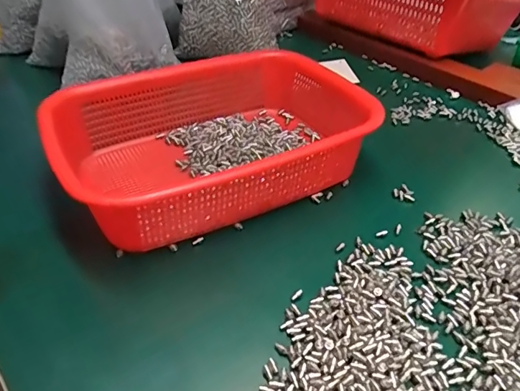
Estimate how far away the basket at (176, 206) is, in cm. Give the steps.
Endpoints: (60, 184), (381, 103)
Actual size ≈ 32.6 cm
Size in pixels = √((381 - 60)² + (184 - 103)²) = 331 px
Focal length ≈ 450 px
Depth = focal length · actual size / size in pixels = 450 · 32.6 / 331 = 44.3 cm
